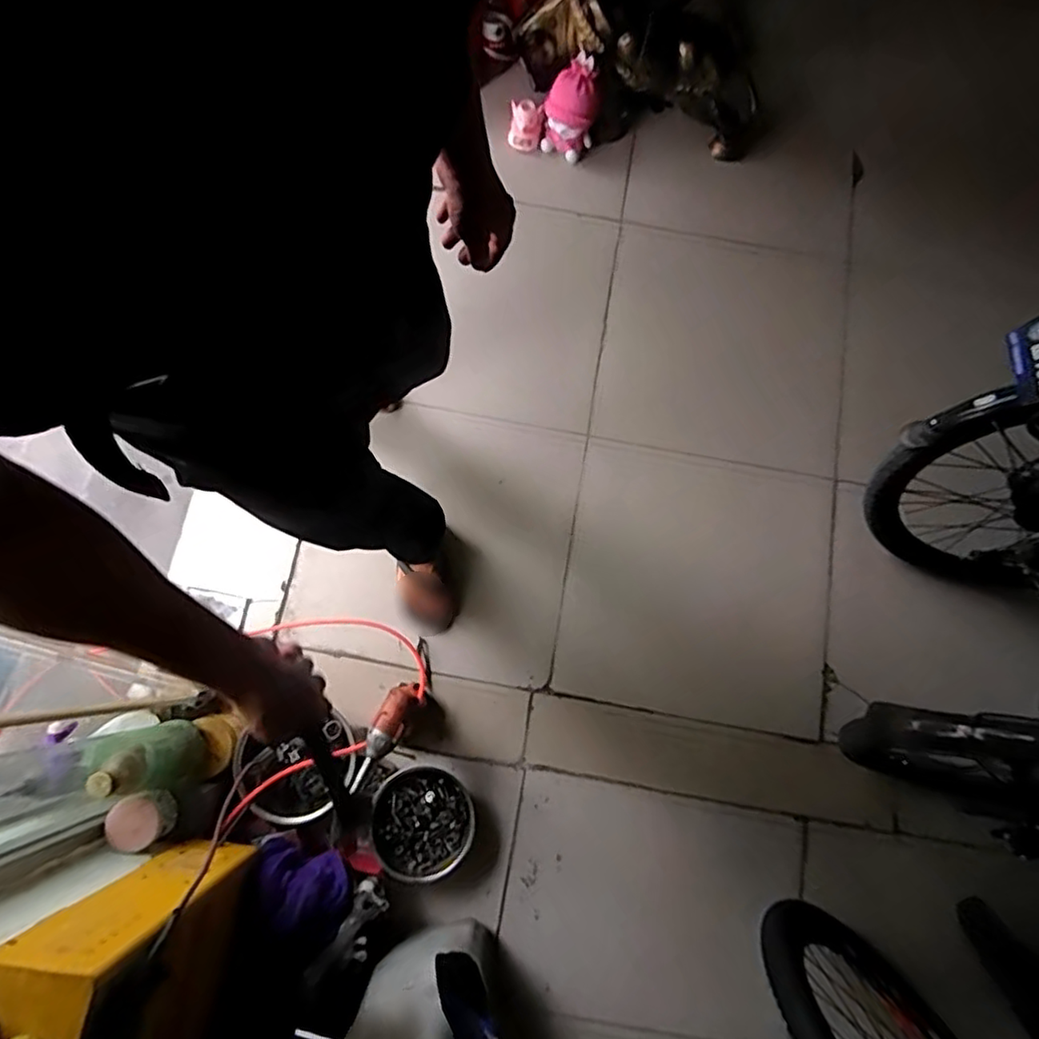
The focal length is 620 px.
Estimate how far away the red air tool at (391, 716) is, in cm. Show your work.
Edges: (415, 683), (369, 758)
Physical span across the view: about 15.7 cm
Span in the image = sqrt((415 - 369)^2 + (758 - 683)^2) = 88 px
Distance = focal length * physical span / span in the image = 620 * 15.7 / 88 = 110.6 cm
